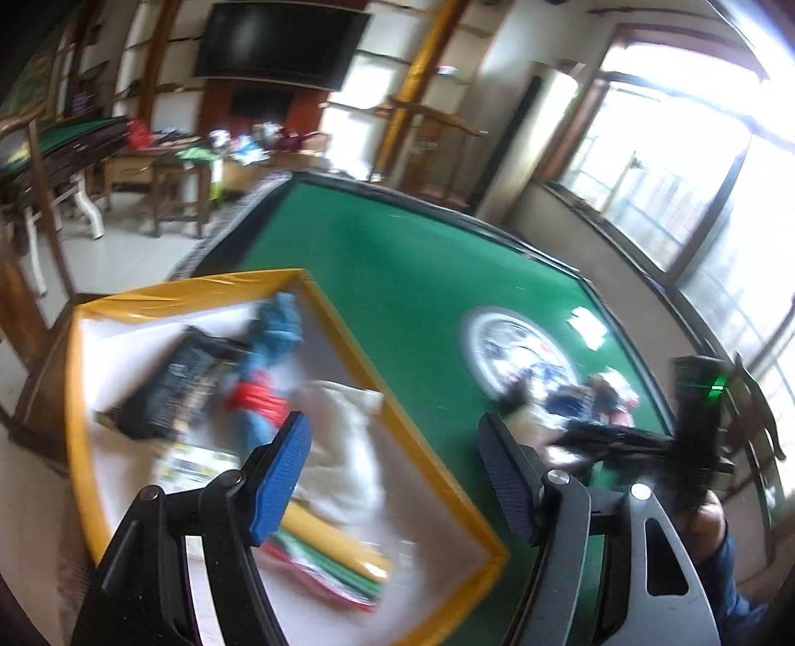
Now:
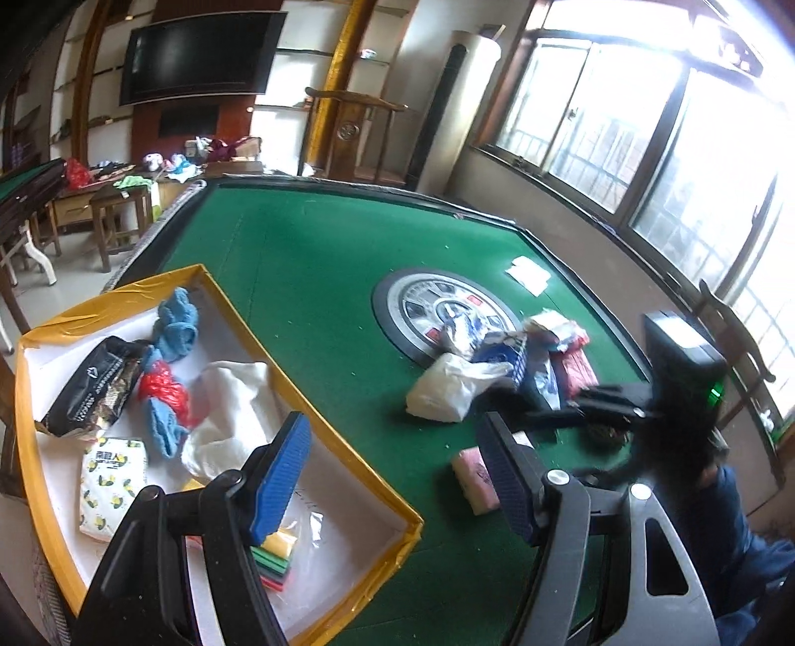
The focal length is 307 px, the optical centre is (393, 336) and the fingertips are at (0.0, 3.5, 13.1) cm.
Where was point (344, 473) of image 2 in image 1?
[434, 503]
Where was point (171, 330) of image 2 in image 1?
[272, 337]
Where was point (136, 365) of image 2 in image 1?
[225, 368]
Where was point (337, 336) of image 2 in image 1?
[425, 367]
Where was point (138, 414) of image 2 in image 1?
[229, 424]
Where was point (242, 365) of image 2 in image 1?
[352, 391]
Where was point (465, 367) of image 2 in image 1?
[546, 418]
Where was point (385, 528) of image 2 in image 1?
[465, 558]
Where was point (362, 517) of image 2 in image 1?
[446, 546]
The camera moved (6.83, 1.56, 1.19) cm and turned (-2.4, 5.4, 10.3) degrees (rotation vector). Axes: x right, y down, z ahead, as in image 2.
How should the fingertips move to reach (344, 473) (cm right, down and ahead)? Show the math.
Same point in image 1: (434, 503)
Lens distortion: too large to triangulate
Estimated depth ≈ 19.8 cm
Right of the camera ≈ -3.5 cm
Down from the camera ≈ 9.6 cm
Offset = (right, down, depth) − fingertips = (-3.5, 9.6, 19.8) − (0.0, 3.5, 13.1) = (-3.5, 6.1, 6.7) cm
If I closed now, would that point be between the fingertips? no
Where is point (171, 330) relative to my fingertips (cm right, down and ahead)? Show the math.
Same point in image 1: (272, 337)
Lens distortion: too large to triangulate
Estimated depth ≈ 20.1 cm
Right of the camera ≈ -18.0 cm
Down from the camera ≈ -0.5 cm
Offset = (right, down, depth) − fingertips = (-18.0, -0.5, 20.1) − (0.0, 3.5, 13.1) = (-18.0, -4.0, 7.0) cm
If I closed now, would that point be between the fingertips? no
